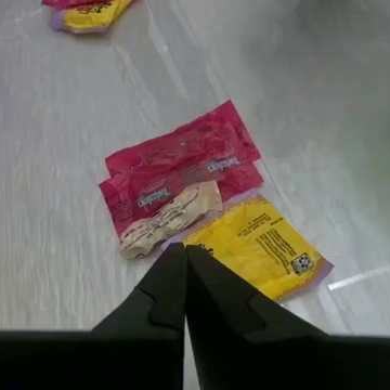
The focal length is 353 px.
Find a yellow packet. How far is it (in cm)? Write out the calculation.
Position in the image: (256, 248)
Opposite edges: (218, 213), (294, 292)
Span in pixels = √((294 - 218)² + (292 - 213)²) = 110 px
Real span ≈ 6.8 cm
Depth = focal length × real span / span in pixels = 353 × 6.8 / 110 = 21.8 cm
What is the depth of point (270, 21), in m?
0.321
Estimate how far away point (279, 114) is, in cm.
27.3
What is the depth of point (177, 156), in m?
0.265
